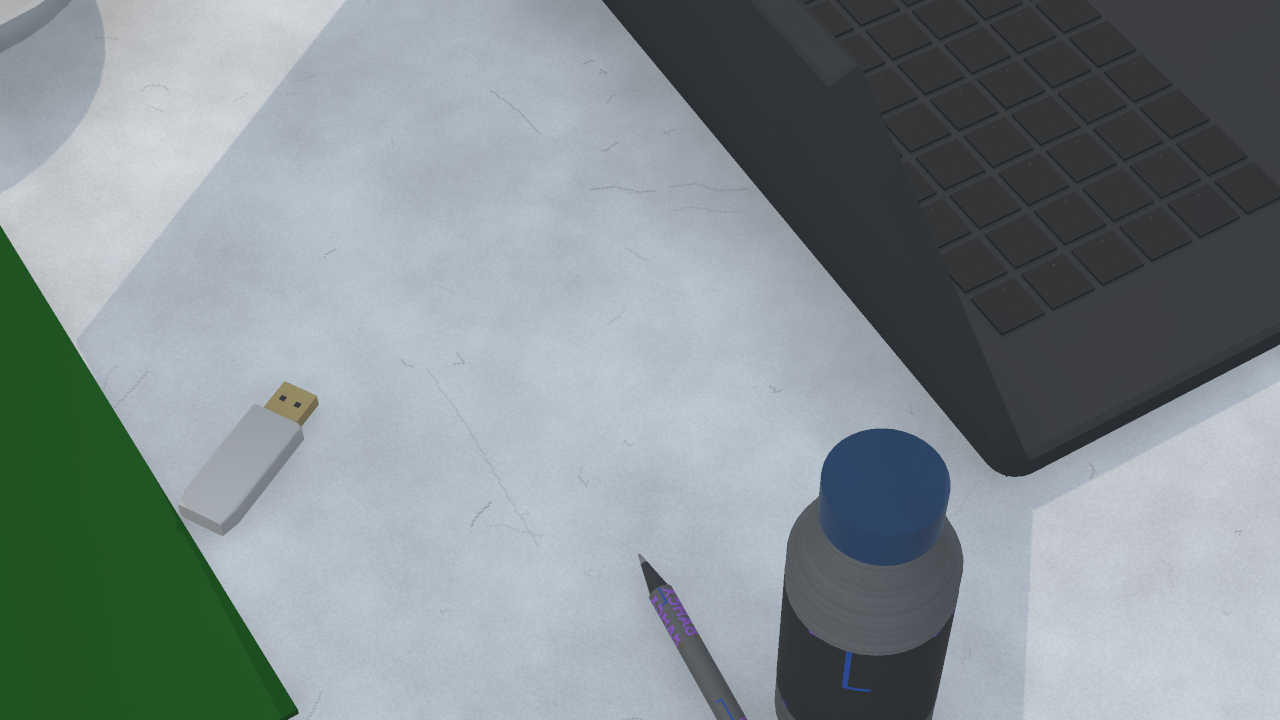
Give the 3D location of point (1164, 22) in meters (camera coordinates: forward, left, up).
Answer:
(0.710, -0.179, 0.115)

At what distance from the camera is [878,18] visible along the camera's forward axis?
2.337ft

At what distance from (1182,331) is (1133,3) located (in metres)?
0.143

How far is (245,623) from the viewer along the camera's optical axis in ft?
1.920

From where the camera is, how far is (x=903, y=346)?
618mm

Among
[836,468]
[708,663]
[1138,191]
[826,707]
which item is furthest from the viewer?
[1138,191]

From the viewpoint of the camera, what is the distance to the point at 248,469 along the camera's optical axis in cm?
60.7

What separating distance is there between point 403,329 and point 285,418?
5.1cm

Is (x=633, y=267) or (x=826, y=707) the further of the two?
(x=633, y=267)

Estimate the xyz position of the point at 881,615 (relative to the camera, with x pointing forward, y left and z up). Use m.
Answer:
(0.493, -0.057, -0.060)

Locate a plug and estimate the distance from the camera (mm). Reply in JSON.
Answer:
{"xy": [247, 460], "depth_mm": 609}

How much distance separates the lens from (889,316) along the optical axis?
1.963 feet

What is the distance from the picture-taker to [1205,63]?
698 mm

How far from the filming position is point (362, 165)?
691 mm

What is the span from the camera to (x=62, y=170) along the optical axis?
2.267 ft

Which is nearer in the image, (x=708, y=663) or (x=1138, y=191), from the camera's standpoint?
(x=708, y=663)

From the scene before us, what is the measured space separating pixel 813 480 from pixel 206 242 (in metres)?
0.213

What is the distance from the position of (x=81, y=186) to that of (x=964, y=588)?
12.47 inches
